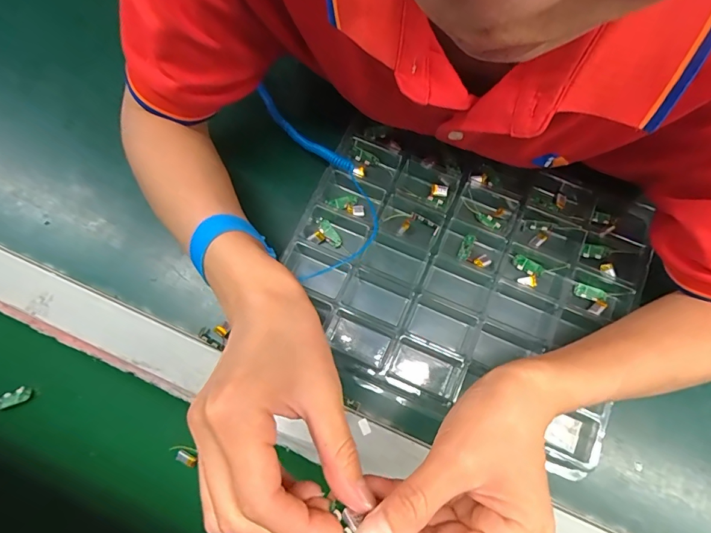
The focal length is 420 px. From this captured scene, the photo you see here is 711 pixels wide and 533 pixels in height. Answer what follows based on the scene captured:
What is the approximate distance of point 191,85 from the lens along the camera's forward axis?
301 mm

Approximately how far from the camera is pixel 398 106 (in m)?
0.305

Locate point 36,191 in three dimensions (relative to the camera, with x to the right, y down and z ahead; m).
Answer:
(-0.292, -0.070, 0.407)

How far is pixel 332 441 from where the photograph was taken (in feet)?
0.662

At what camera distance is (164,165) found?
31.4 centimetres

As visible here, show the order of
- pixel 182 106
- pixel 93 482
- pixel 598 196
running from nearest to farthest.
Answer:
pixel 182 106, pixel 598 196, pixel 93 482

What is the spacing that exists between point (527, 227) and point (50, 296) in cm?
42.6

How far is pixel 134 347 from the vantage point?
0.363 meters

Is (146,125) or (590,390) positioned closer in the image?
(590,390)

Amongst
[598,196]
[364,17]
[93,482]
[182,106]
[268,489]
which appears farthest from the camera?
[93,482]

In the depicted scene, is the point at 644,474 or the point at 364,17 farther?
the point at 644,474

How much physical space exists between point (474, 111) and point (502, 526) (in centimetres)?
22.5

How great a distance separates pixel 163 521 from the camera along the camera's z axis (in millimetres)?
855

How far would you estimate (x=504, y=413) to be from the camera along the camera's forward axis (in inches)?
7.96

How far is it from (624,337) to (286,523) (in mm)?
235

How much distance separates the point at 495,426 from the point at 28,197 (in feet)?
1.460

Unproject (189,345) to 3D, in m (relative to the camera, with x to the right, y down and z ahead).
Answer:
(-0.139, 0.066, 0.364)

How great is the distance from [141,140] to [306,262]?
157 mm

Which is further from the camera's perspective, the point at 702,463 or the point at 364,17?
the point at 702,463

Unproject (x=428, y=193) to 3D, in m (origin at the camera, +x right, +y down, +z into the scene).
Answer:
(0.070, -0.069, 0.392)

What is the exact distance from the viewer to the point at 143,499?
0.853m

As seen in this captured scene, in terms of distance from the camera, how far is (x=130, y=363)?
1.194ft

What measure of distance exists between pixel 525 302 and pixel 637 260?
0.356ft
